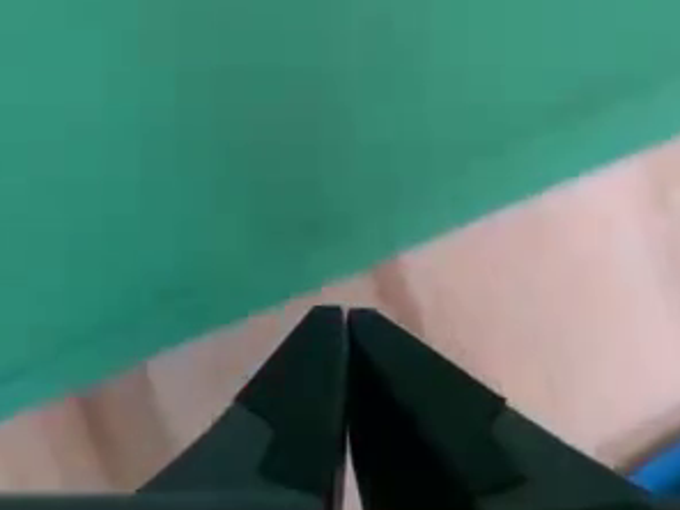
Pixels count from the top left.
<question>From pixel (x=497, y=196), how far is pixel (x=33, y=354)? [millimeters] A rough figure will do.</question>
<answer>Somewhere around 79 mm.</answer>
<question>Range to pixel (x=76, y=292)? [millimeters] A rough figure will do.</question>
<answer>Maybe 111 mm.</answer>
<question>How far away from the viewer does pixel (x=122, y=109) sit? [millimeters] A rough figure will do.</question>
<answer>About 111 mm from the camera.</answer>
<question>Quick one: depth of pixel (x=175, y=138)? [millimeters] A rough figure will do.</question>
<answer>It's about 114 mm away.</answer>
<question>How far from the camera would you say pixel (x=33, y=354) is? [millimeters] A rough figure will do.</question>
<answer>Maybe 109 mm.</answer>
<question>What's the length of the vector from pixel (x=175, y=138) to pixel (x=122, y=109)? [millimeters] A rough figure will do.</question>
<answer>Straight line: 9 mm.</answer>
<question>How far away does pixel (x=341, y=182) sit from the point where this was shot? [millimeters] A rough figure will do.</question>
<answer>122 mm from the camera.</answer>
